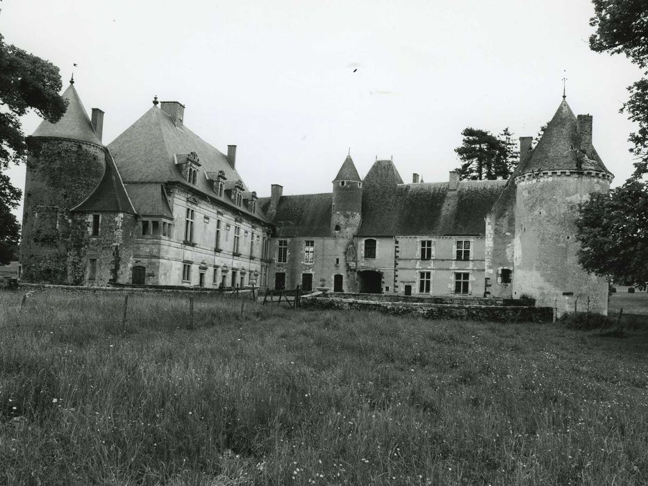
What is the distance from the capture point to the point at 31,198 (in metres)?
26.5

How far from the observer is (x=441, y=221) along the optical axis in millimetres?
36263

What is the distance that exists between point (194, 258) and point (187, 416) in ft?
84.7

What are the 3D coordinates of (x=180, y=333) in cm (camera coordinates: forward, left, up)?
(1095, 317, -200)

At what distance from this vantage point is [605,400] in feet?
23.8

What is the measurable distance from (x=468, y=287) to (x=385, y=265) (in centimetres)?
609

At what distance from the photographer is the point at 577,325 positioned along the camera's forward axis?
1898cm

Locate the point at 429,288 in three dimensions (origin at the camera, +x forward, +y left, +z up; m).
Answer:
(35.96, -7.67, -3.30)

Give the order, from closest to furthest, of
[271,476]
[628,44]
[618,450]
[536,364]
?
[271,476], [618,450], [536,364], [628,44]

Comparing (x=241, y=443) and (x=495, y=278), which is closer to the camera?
(x=241, y=443)

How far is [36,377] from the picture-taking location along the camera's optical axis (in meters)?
5.74

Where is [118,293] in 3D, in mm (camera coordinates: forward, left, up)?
(19171, 7930, -1942)

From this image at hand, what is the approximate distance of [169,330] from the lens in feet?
37.0

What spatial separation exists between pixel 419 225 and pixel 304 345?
1076 inches

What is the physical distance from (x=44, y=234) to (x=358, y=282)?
21.1 metres

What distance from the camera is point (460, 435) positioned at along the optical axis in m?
5.18

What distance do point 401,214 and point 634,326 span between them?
20507 millimetres

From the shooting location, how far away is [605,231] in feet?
45.6

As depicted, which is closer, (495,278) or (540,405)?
(540,405)

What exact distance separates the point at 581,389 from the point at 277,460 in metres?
5.75

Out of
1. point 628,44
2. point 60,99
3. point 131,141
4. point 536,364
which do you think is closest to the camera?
point 536,364

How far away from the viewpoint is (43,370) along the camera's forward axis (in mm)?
5930

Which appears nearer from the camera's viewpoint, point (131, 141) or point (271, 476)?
point (271, 476)
